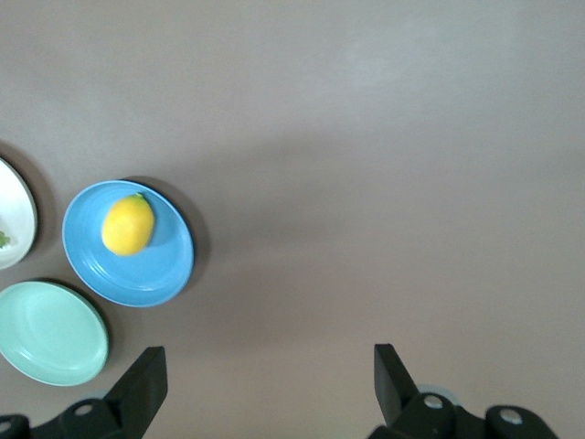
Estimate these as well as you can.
<question>the blue plate at (147, 278), width
In cm, please. A rough figure will do.</question>
<answer>20 cm</answer>
<question>How much distance separates the camera from the lemon at (129, 223)? In cm, please. A rough figure will do.</question>
<answer>47 cm</answer>
<question>To grasp the lemon at (129, 223), what opening width is needed? In cm, please. A rough figure will do.</question>
<answer>8 cm</answer>
<question>How long would a straight line from the lemon at (129, 223) to the blue plate at (147, 278) be? In cm, please. A rough figure will do.</question>
<answer>12 cm</answer>
<question>depth from camera for the blue plate at (147, 278)
In cm, please. A rough figure will do.</question>
<answer>55 cm</answer>
